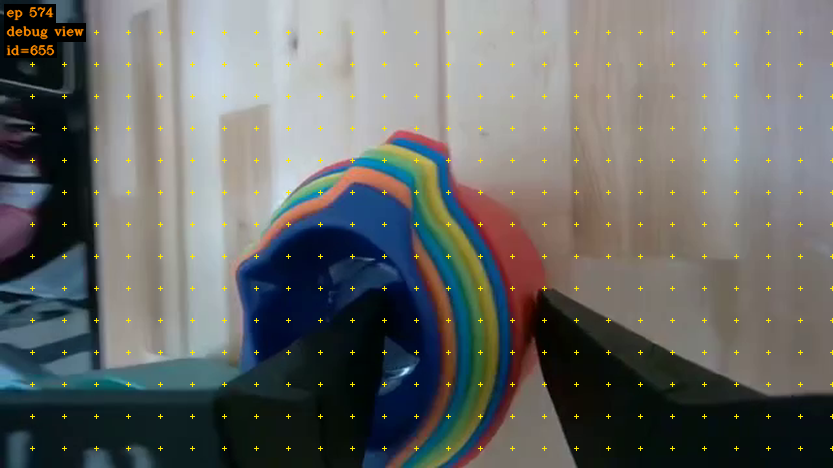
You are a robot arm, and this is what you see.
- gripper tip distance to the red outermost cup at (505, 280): 2 cm
